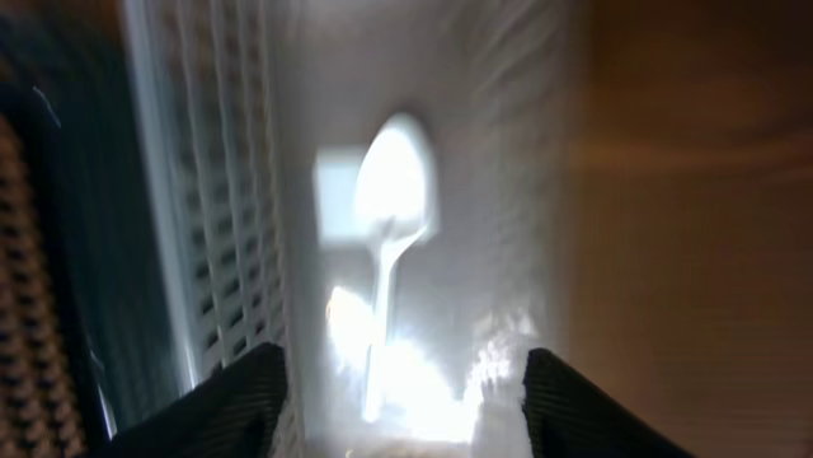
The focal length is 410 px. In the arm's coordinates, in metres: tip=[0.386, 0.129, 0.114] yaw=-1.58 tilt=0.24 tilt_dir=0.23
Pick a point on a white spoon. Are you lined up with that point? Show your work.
White spoon: pixel (396, 208)
Where the gripper would land: (418, 246)
Gap right in the image ≈ -0.011 m
Gap up in the image ≈ 0.022 m
Image right, in the arm's axes = (cos(yaw), sin(yaw)) = (cos(-1.58), sin(-1.58)) = (-0.009, -1.000)
Image up, in the arm's axes = (-sin(yaw), cos(yaw)) = (1.000, -0.009)
Move = gap right × image right + gap up × image up = -0.011 × (-0.009, -1.000) + 0.022 × (1.000, -0.009) = (0.022, 0.011) m
Goal = tip + move = (0.386, 0.129) + (0.022, 0.011) = (0.408, 0.140) m
Length of the move = √(0.022² + 0.011²) = 0.025 m
Lined up (within 0.02 m)? 0.025 ≥ 0.02, so no
